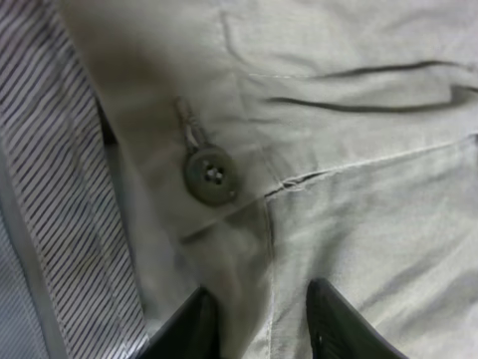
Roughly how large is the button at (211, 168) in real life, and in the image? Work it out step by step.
True size ≈ 1.6 cm
Edges: (211, 147), (211, 204)
Size in pixels = 204 - 147 = 57 px
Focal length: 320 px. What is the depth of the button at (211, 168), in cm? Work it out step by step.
Depth = focal length * true size / size in pixels = 320 * 1.6 / 57 = 9.0 cm
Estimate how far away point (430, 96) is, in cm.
12.7
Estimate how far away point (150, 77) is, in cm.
8.4
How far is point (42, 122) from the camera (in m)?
0.078
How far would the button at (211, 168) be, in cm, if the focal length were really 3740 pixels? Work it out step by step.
Depth = focal length * true size / size in pixels = 3740 * 1.6 / 57 = 105.0 cm
